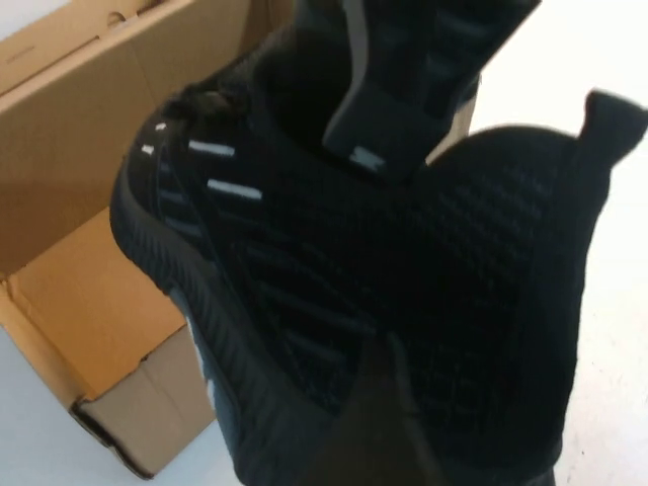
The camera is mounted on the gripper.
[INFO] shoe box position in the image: 92,133
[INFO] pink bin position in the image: Not in frame
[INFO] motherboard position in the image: Not in frame
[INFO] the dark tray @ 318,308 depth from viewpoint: Dark tray not visible
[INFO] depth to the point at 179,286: 7.7 in
